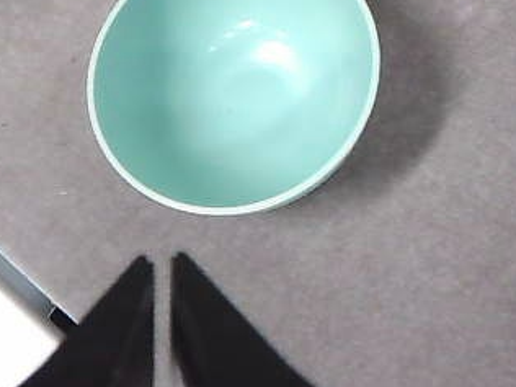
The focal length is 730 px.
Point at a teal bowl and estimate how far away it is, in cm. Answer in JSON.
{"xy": [234, 67], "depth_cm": 34.4}
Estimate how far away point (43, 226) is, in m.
0.358
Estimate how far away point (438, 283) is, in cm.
29.3
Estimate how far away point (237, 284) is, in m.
0.320
